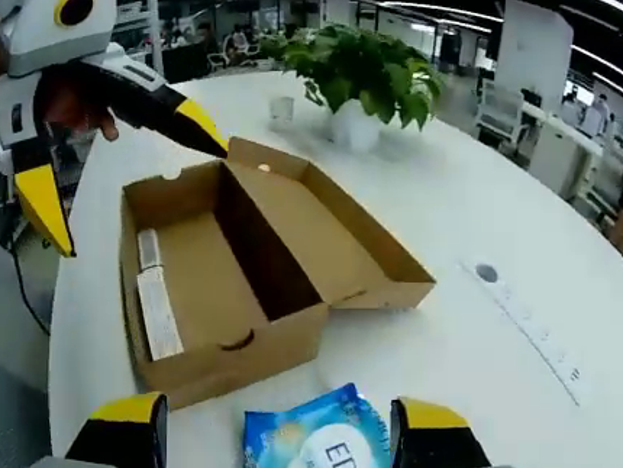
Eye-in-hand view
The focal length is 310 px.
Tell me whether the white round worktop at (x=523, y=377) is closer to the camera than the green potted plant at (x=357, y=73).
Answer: Yes.
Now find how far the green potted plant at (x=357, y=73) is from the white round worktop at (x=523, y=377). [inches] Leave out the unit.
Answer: 23.5
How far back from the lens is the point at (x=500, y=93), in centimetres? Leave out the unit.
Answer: 247.1
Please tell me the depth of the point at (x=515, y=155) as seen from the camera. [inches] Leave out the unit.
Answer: 106.5
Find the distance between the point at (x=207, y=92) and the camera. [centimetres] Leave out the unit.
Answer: 118.6
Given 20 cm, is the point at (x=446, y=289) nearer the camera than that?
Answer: No.
